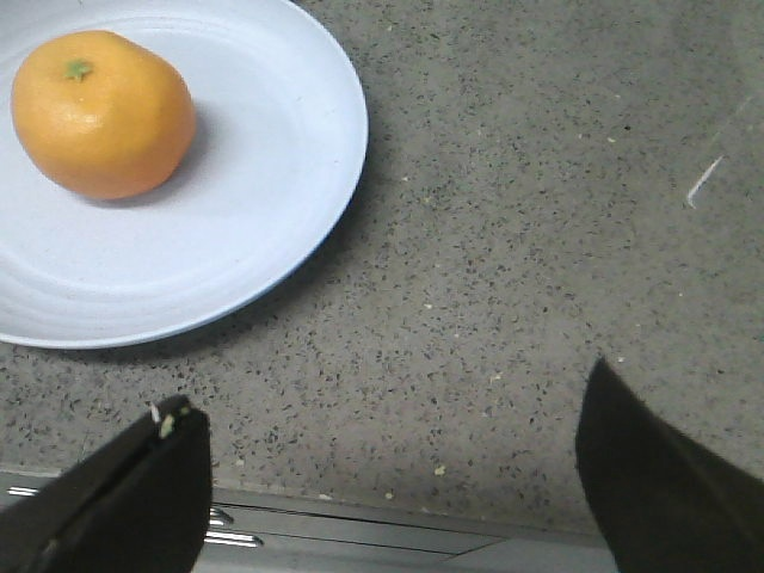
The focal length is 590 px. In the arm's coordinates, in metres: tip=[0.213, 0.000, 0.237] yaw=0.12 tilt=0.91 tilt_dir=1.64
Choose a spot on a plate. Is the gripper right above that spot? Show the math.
Plate: pixel (152, 265)
Going straight down, the gripper lands at: (375, 530)
Error right in the picture: about -0.102 m
Error up in the picture: about 0.112 m
Picture right, in the arm's axes = (cos(yaw), sin(yaw)) = (cos(0.12), sin(0.12)) = (0.993, 0.120)
Picture up, in the arm's axes = (-sin(yaw), cos(yaw)) = (-0.120, 0.993)
Move = error right * picture right + error up * picture up = -0.102 * (0.993, 0.120) + 0.112 * (-0.120, 0.993) = (-0.115, 0.099) m
New position = tip + move = (0.213, 0.000) + (-0.115, 0.099) = (0.098, 0.099) m
Distance to move = sqrt((-0.115)^2 + 0.099^2) = 0.152 m
Lined up (within 0.02 m)? 0.152 >= 0.02, so no
